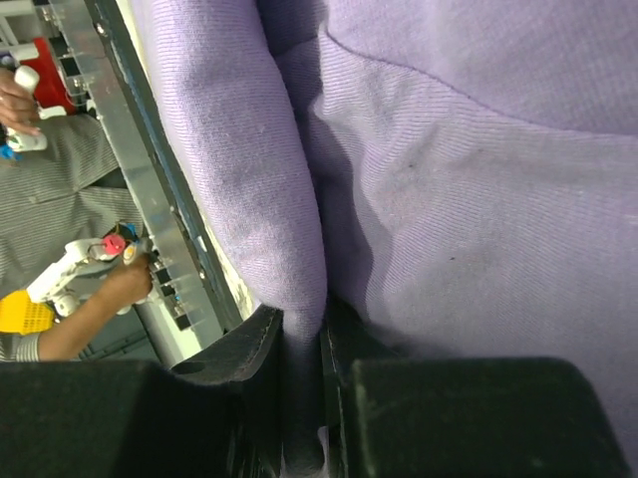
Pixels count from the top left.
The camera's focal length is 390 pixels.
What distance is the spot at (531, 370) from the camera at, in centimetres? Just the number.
3.3

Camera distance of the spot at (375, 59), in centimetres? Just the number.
7.3

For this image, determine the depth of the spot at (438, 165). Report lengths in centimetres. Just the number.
7.3

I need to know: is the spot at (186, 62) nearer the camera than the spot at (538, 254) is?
No

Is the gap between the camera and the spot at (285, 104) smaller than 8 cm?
No

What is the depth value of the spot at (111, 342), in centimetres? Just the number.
213.8

